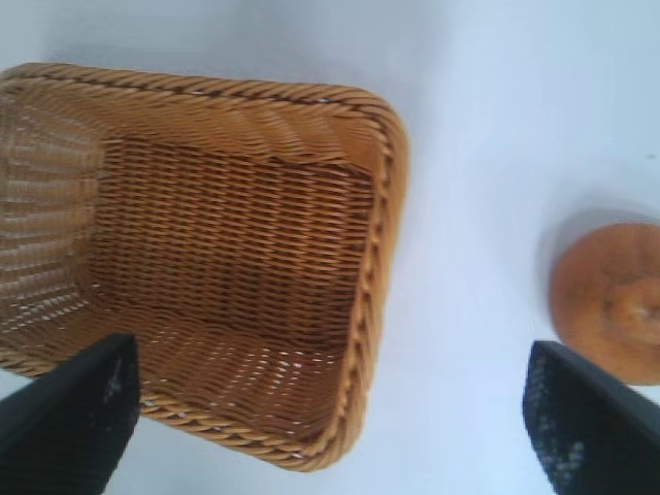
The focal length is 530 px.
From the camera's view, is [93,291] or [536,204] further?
[93,291]

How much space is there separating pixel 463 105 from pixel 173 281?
0.757 ft

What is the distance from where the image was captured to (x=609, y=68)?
29.5cm

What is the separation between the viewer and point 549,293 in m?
0.302

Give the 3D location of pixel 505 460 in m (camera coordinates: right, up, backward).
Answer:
(0.101, -0.132, -0.314)

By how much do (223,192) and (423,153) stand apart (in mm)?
139

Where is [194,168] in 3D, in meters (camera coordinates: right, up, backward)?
(-0.098, 0.048, -0.374)

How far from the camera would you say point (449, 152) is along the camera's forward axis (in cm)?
32.1

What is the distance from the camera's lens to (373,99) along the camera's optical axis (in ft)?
0.815

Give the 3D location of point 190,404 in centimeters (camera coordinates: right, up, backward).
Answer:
(-7.8, -9.2, -29.0)

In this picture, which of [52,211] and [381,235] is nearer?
[381,235]

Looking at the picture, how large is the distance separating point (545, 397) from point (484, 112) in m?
0.234

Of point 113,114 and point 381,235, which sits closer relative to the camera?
point 381,235

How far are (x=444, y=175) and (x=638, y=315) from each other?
0.132 m

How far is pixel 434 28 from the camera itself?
12.75 inches

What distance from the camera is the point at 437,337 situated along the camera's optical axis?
0.324 meters

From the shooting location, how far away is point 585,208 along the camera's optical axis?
0.299 m

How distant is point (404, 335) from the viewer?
330mm

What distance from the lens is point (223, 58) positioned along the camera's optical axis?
366mm

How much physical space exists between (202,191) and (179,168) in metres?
0.025
